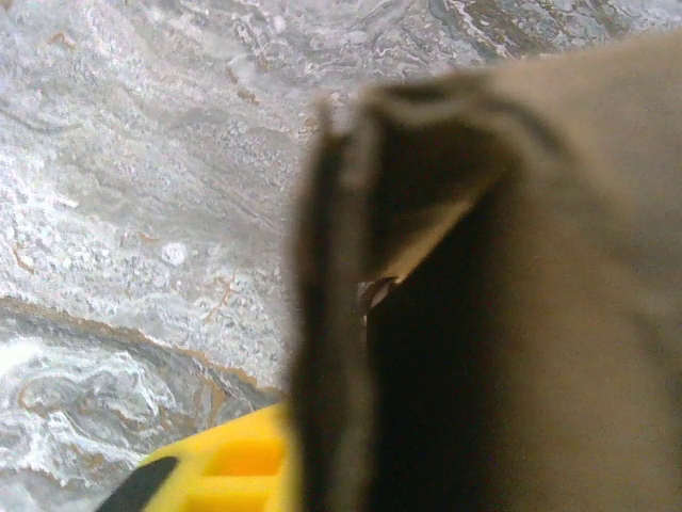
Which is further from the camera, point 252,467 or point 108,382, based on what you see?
point 108,382

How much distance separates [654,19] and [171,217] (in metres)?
0.267

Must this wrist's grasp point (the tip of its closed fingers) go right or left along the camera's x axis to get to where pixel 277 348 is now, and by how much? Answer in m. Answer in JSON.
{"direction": "left", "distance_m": 0.029}

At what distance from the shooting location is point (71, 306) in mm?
171

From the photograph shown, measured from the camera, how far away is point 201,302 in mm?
173

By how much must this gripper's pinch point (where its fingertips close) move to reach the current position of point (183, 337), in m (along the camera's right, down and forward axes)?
(-0.067, -0.002, 0.076)

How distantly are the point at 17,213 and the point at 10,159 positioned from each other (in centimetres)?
2.7

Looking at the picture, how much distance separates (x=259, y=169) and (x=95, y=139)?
0.077 m

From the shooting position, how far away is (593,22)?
0.718ft

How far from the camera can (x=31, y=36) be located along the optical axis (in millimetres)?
204

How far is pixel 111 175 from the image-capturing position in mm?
186

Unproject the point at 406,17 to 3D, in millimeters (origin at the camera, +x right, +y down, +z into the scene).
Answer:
(31, -124, 215)

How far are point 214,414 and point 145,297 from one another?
56 millimetres

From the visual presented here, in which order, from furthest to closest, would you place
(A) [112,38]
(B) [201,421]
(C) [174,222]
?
(A) [112,38] → (C) [174,222] → (B) [201,421]

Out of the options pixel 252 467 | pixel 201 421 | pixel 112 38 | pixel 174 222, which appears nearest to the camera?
pixel 252 467

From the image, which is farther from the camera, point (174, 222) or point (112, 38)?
point (112, 38)

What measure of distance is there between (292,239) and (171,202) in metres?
0.057

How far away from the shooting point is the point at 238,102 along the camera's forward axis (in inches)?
7.81

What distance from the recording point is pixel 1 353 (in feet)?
0.541

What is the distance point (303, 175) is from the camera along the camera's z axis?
19.0 centimetres

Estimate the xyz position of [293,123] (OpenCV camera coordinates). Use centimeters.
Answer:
(-2.5, -6.3, 19.7)

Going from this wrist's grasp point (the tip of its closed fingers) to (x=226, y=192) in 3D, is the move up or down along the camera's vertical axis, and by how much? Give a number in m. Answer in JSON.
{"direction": "up", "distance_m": 0.064}

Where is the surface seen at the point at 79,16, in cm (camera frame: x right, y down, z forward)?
(-13.4, -12.1, 20.8)

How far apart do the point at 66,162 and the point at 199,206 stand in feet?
0.214

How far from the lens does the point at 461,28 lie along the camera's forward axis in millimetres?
215

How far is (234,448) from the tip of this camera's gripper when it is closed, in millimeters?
32
